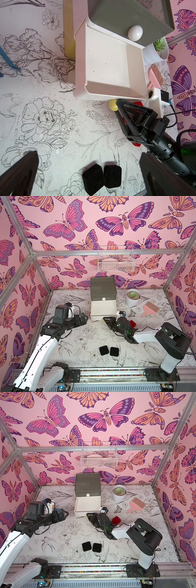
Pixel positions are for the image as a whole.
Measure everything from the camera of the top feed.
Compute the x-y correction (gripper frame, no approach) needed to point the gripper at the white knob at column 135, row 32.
94 mm to the right and 95 mm up
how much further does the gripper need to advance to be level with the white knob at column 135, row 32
around 194 mm
